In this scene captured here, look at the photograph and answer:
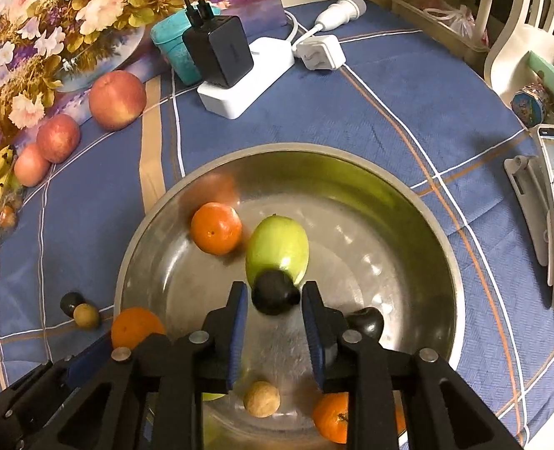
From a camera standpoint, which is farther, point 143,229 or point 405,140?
point 405,140

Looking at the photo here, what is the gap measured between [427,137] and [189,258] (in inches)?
9.21

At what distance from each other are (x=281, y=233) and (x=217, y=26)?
0.18 meters

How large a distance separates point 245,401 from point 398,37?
1.471 feet

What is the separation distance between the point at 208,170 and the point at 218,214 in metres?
0.04

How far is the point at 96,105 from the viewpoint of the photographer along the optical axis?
225mm

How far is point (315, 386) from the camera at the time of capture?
0.482 ft

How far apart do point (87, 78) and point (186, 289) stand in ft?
1.15

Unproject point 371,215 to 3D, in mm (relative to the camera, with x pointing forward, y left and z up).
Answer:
(172, -67, 6)

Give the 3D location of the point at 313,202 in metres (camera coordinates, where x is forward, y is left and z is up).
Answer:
(0.188, -0.027, 0.017)

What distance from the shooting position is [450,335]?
0.12 metres

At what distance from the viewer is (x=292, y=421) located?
0.14 metres

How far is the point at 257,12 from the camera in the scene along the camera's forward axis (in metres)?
0.27

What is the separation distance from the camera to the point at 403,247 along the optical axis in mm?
159

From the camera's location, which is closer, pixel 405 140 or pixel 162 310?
pixel 162 310

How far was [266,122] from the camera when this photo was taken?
0.23 m

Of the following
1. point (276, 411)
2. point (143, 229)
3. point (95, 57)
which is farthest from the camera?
point (95, 57)

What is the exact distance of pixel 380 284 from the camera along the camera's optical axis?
0.16 metres

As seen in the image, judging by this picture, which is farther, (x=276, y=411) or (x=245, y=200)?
(x=245, y=200)

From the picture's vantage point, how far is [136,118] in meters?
0.27

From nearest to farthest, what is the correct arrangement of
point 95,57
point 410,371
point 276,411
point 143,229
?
point 410,371, point 276,411, point 143,229, point 95,57

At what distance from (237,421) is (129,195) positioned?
0.727 feet

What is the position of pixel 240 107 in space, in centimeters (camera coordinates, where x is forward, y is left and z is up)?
(23.5, 3.6, 11.7)
